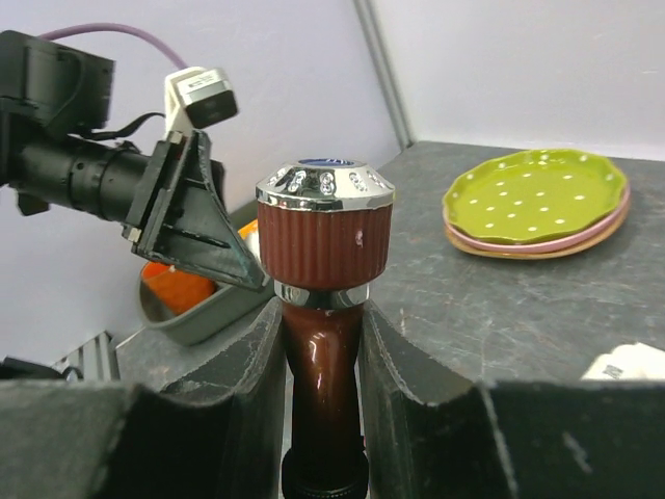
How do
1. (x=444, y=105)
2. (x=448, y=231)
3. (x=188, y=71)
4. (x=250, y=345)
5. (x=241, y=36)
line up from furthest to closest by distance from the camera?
(x=444, y=105), (x=241, y=36), (x=448, y=231), (x=188, y=71), (x=250, y=345)

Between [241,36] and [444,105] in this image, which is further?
[444,105]

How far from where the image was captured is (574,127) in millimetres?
597

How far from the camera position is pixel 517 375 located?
1.142ft

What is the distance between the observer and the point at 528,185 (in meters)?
0.510

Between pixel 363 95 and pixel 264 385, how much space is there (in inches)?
33.58

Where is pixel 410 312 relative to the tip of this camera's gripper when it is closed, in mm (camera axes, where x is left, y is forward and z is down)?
(-93, 311, 49)

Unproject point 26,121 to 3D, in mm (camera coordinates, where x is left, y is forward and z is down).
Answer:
(223, 295, -95)

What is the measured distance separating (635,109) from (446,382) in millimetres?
618

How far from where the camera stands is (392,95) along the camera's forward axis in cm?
86.2

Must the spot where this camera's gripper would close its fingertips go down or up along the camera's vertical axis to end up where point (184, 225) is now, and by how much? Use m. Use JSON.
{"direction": "up", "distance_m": 0.039}

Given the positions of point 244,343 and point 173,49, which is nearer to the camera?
point 244,343

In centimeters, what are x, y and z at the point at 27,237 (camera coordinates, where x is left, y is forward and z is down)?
(46.8, 62.0, -2.0)

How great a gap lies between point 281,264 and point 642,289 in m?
0.399

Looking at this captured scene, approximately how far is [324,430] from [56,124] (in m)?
0.300

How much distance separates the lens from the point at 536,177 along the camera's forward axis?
51.7cm

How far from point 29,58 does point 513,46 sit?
0.609 metres

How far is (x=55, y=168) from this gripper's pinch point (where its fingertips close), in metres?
0.262

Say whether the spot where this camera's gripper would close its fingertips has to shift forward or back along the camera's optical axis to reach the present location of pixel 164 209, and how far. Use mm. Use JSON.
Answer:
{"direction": "forward", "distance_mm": 134}

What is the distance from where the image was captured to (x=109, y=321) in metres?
0.716

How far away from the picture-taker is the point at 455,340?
404mm

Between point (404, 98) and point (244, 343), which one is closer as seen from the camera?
point (244, 343)

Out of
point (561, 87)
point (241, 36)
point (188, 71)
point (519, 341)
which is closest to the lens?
point (188, 71)

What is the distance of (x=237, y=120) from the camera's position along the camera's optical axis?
73.6cm

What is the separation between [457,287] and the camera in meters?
0.464

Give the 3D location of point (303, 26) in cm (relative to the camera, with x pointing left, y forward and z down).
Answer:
(4.9, 74.8, -41.5)

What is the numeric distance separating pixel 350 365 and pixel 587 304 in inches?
13.98
